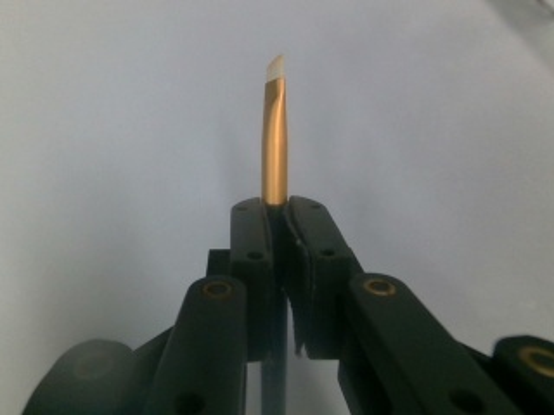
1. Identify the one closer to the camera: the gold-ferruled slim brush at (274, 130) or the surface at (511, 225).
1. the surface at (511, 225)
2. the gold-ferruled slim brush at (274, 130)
2.
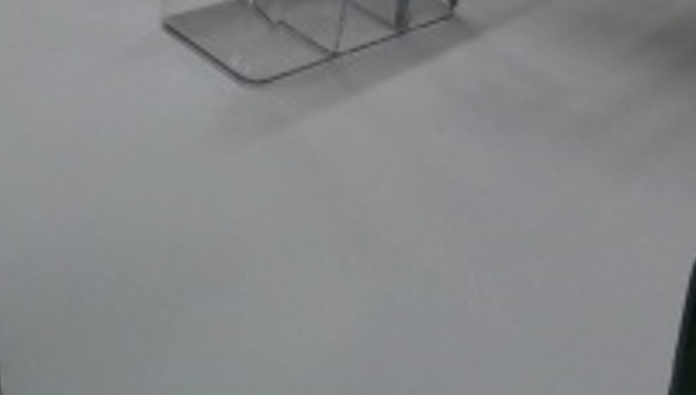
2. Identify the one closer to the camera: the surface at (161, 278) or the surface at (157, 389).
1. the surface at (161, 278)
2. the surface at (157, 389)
2.
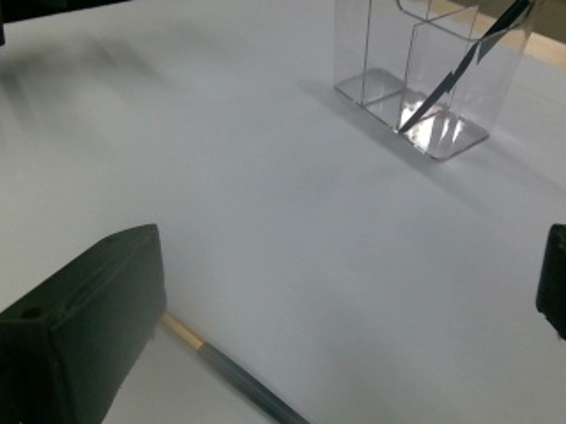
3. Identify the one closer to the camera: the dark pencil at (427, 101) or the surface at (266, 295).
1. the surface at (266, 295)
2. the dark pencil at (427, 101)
1.
